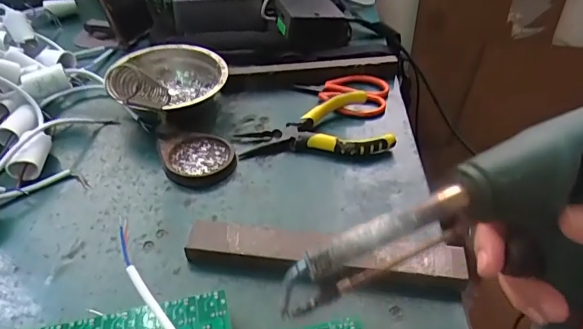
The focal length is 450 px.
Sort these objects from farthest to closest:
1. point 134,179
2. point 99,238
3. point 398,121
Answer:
1. point 398,121
2. point 134,179
3. point 99,238

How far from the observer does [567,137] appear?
21.9 centimetres

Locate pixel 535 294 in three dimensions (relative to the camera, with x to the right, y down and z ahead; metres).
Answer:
(0.136, 0.073, 0.252)

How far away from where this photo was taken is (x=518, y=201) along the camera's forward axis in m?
0.217

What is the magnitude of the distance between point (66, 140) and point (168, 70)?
14.0 cm

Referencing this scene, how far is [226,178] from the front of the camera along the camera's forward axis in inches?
16.66

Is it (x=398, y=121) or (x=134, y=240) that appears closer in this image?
(x=134, y=240)

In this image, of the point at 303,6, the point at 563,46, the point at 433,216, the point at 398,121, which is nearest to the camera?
the point at 433,216

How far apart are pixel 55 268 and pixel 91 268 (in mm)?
29

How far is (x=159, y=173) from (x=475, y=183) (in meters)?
0.306

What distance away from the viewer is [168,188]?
41.8 cm

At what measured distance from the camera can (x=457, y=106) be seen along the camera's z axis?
2.840 feet

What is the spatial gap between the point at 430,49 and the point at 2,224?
0.660 meters

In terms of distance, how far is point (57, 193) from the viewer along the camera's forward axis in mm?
416

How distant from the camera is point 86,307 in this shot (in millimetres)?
321

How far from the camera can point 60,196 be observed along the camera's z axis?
41.3 cm

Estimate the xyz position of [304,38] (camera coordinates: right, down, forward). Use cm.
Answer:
(1.6, -15.7, 56.6)

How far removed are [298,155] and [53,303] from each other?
245 millimetres

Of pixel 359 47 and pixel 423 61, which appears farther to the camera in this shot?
pixel 423 61

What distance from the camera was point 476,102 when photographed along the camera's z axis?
0.857 metres

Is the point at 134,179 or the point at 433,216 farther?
the point at 134,179

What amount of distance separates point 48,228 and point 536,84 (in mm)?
796

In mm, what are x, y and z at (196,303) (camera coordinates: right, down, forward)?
(-65, 94, 308)
